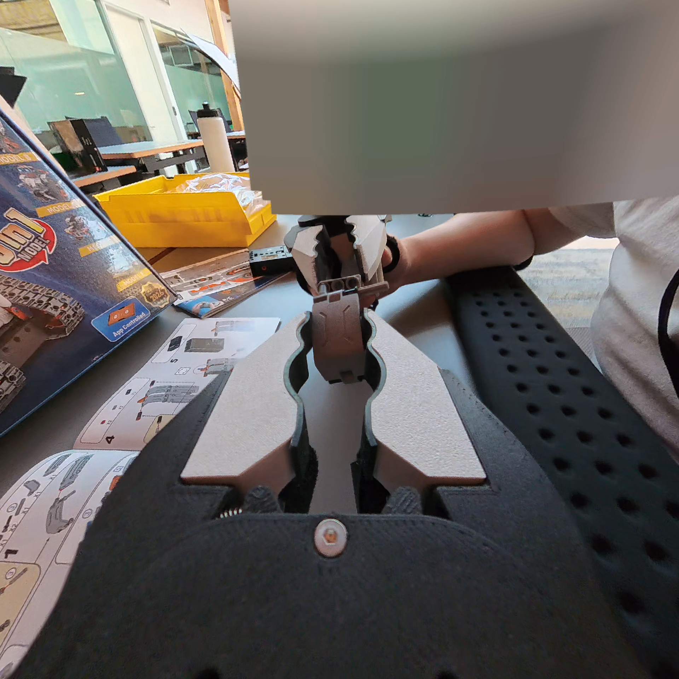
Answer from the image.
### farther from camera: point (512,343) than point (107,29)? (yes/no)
no

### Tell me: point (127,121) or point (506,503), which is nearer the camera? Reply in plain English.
Closer: point (506,503)

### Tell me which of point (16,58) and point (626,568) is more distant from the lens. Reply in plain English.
Point (16,58), I'd say.

